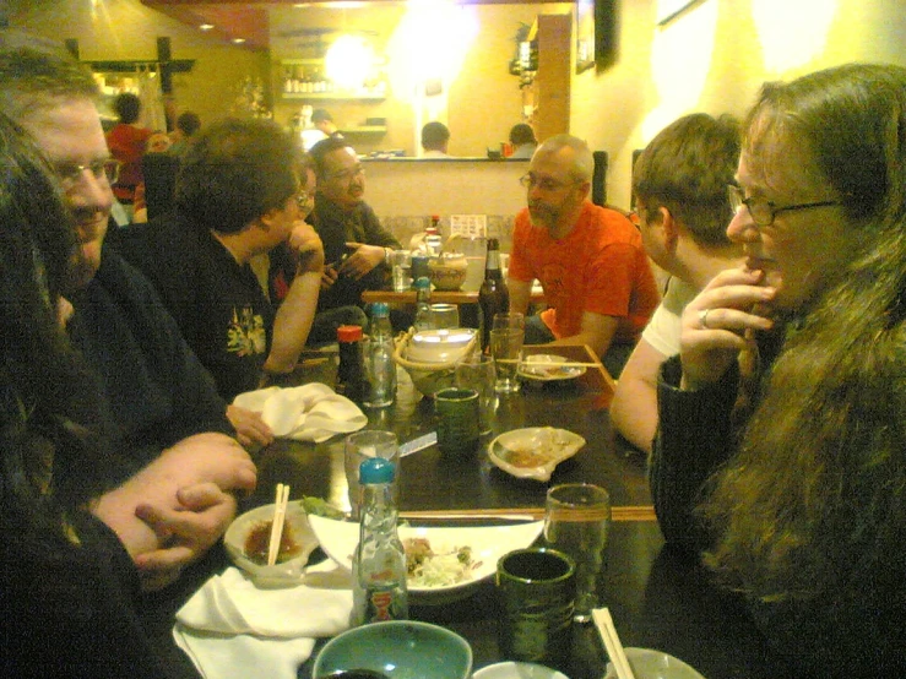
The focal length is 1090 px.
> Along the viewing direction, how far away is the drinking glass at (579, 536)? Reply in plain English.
Measured from the camera, the drinking glass at (579, 536) is 1.17 m away.
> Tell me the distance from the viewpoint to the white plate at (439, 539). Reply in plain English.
The distance between the lens and the white plate at (439, 539) is 1.26 m.
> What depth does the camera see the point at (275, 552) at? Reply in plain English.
The camera sees the point at (275, 552) at a depth of 1.23 m.
